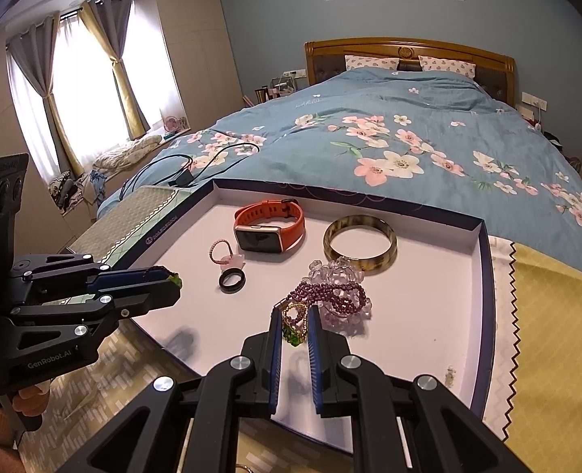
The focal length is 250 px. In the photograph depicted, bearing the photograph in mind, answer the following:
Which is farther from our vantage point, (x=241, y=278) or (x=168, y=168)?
(x=168, y=168)

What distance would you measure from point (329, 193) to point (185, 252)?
157 mm

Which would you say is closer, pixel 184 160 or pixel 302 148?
pixel 302 148

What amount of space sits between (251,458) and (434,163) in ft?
1.823

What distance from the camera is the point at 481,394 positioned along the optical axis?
0.249ft

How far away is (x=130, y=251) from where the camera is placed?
0.213m

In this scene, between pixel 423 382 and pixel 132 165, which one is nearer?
pixel 423 382

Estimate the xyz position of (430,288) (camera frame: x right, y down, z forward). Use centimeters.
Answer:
(10.3, 3.7, 16.0)

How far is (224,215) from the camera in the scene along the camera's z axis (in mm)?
280

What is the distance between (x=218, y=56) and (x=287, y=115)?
2.026 meters

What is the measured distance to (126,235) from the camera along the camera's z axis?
301 millimetres

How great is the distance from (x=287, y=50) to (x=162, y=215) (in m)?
2.465

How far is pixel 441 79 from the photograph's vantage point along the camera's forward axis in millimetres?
1192

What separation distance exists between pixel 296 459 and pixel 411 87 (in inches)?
69.64

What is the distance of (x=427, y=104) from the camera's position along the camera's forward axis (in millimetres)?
976

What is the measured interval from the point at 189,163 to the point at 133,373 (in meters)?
0.714

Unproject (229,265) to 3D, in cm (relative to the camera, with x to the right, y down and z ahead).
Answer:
(-5.2, 2.4, 20.5)

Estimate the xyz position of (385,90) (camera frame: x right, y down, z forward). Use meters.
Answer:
(0.497, -0.790, 1.101)

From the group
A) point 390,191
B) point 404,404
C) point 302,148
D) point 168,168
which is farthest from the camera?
point 168,168

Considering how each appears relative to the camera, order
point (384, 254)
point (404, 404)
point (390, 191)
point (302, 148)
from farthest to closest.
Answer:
point (302, 148), point (390, 191), point (384, 254), point (404, 404)

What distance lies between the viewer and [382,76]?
141.2 centimetres

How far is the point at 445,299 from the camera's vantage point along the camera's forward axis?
0.150 meters

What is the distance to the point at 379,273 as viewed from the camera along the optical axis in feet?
0.591
